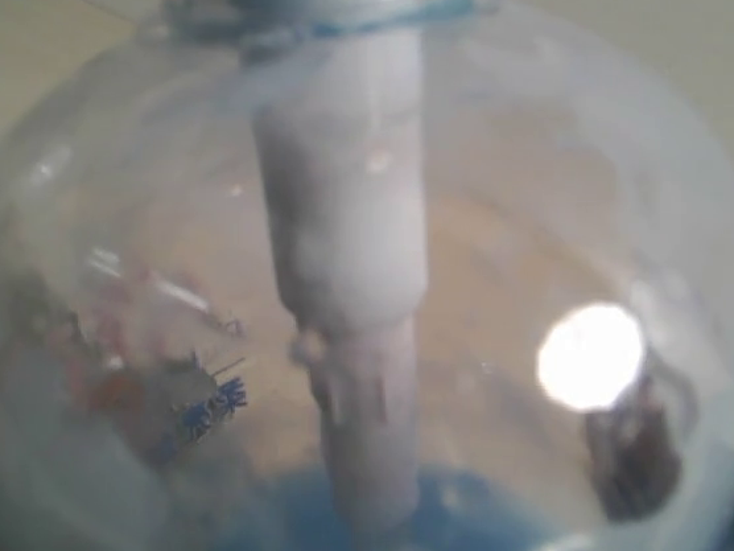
Okay, the point at <11, 111> versus the point at <157, 20>: which one's closer to the camera?
a: the point at <11, 111>
b: the point at <157, 20>
=> a: the point at <11, 111>
From where this photo was taken, how far away is the point at <40, 103>?
a: 86 cm
b: 44 cm
=> b: 44 cm
Does the gap between the lens and the point at <75, 4> exceed 120 cm?
a: Yes
b: No
=> b: No
What's the depth of the point at <712, 62> in this frame?
a: 39 cm
b: 21 cm
=> a: 39 cm
